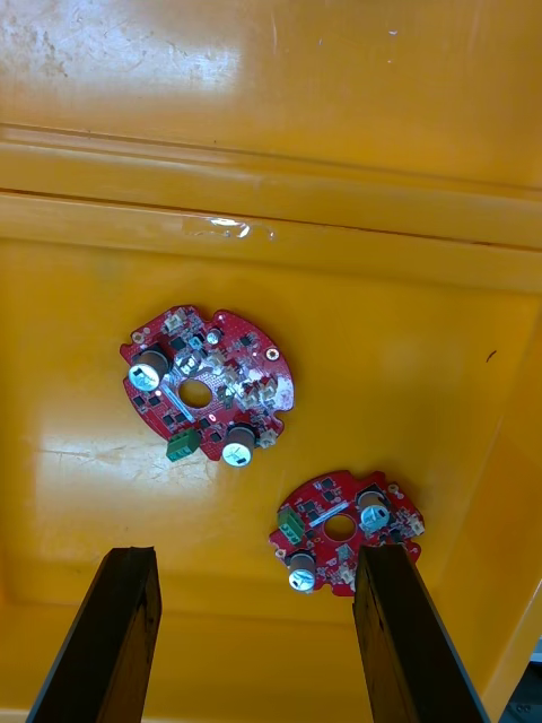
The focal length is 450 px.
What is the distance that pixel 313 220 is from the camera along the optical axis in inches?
5.86

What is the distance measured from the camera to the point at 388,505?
263 millimetres

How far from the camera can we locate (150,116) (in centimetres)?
19.4

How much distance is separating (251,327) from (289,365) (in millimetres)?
36

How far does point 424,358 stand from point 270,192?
0.450ft

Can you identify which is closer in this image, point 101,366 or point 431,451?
point 101,366

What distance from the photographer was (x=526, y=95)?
0.621 ft

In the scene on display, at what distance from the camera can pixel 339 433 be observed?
25.6 cm

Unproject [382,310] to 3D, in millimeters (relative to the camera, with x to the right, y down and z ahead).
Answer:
(62, -21, 227)

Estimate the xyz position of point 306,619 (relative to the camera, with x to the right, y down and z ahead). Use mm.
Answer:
(34, 195, 319)

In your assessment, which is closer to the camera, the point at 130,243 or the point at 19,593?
the point at 130,243

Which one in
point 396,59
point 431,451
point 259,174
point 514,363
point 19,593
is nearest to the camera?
point 259,174

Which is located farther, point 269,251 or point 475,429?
point 475,429

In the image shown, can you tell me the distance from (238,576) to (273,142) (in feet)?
0.888

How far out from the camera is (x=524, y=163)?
20.0 centimetres

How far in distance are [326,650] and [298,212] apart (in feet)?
1.005

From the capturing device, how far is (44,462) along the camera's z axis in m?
0.266

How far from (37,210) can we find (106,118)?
0.240 feet

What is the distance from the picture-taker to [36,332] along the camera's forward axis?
0.763 feet

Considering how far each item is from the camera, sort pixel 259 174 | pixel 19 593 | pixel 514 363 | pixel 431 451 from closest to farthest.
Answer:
pixel 259 174 < pixel 514 363 < pixel 431 451 < pixel 19 593

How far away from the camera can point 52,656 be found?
28.9cm

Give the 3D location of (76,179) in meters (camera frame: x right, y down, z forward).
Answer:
(-0.060, -0.056, 0.143)

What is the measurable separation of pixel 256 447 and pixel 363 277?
0.115m
